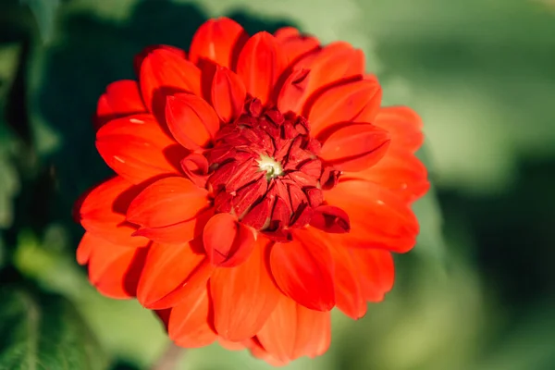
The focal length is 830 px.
Not the length, the width: how wide is the red petal at pixel (243, 296)? Reply in plain English. The real-world width of the red petal at pixel (243, 296) is close to 18 millimeters.
The red dahlia flower: how wide? Reply in plain English. Measured across, the red dahlia flower comes to 96 millimeters.
the dark red center floret how wide
Reply in plain English. Measured across, the dark red center floret comes to 31 millimeters.
How far does the camera sit from the dark red center floret? Reply in plain English. The dark red center floret lies at roughly 228 millimeters from the camera.
